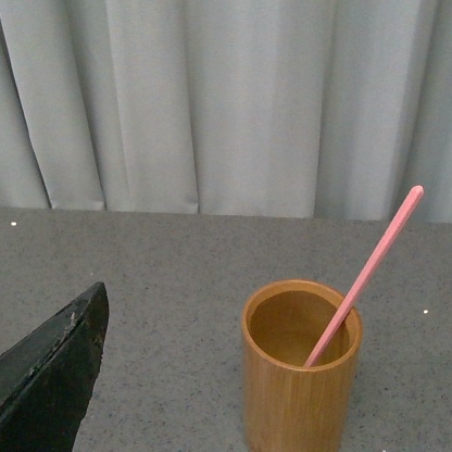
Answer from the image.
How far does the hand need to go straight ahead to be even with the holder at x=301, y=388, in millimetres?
about 100 mm
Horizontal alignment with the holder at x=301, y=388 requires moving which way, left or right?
right
